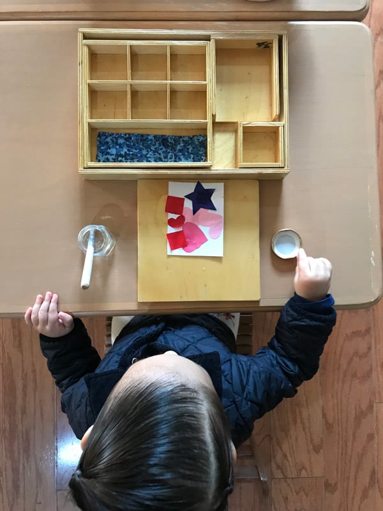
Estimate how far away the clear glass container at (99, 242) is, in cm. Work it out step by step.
Edge pixels: (77, 241), (115, 241)
Real span ≈ 7.1 cm
Apparent span = 115 − 77 = 38 px
Focal length ≈ 400 px
Depth = focal length × real span ÷ apparent span = 400 × 7.1 ÷ 38 = 74.7 cm
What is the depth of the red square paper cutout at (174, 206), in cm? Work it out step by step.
Edge pixels: (165, 204), (183, 206)
Real span ≈ 3.5 cm
Apparent span = √((183 − 165)² + (206 − 204)²) = 18 px
Depth = focal length × real span ÷ apparent span = 400 × 3.5 ÷ 18 = 77.8 cm
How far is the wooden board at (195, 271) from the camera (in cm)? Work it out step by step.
Edge pixels: (137, 239), (259, 239)
Real span ≈ 23.4 cm
Apparent span = 259 − 137 = 122 px
Depth = focal length × real span ÷ apparent span = 400 × 23.4 ÷ 122 = 76.7 cm
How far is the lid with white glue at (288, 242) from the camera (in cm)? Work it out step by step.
Edge pixels: (286, 228), (286, 259)
Real span ≈ 6.0 cm
Apparent span = 259 − 228 = 31 px
Depth = focal length × real span ÷ apparent span = 400 × 6.0 ÷ 31 = 77.4 cm
